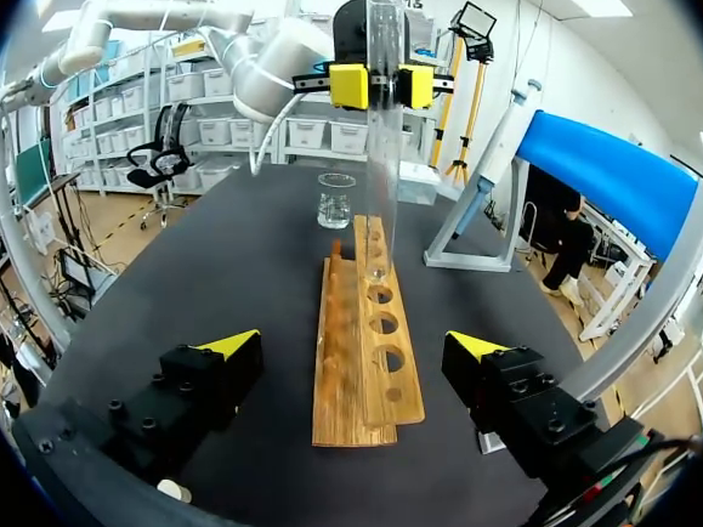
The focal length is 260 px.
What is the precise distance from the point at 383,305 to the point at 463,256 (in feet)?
0.856

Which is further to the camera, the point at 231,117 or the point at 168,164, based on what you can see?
the point at 231,117

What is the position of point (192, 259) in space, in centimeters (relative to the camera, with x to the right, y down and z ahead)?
(-23.8, -0.3, 33.2)

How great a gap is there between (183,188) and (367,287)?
8.174 ft

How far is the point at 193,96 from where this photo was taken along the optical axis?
4.776 ft

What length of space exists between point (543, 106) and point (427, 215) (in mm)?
2661

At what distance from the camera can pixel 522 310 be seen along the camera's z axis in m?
0.320

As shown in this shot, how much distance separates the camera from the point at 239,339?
87 mm

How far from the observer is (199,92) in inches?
58.29

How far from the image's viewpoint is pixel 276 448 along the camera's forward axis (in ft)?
0.533

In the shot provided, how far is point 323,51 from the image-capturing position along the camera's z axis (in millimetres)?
266

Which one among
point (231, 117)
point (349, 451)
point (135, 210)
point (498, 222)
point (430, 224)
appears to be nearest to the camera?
point (349, 451)

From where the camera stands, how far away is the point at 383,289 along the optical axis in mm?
212

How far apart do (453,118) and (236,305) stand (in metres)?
2.385

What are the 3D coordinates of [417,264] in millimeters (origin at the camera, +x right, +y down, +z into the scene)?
(102, 2, 390)

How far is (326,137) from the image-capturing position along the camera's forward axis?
5.823 ft

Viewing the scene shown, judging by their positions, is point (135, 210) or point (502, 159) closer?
point (502, 159)

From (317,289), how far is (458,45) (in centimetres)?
186.3

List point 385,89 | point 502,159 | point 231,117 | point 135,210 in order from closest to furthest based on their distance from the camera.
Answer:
point 385,89 → point 502,159 → point 231,117 → point 135,210

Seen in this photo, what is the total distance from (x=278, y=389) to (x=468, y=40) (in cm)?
231.3

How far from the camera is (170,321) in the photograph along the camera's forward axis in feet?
0.790

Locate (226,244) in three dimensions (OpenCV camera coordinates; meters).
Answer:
(-0.198, -0.027, 0.372)

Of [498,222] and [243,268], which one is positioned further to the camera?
[498,222]
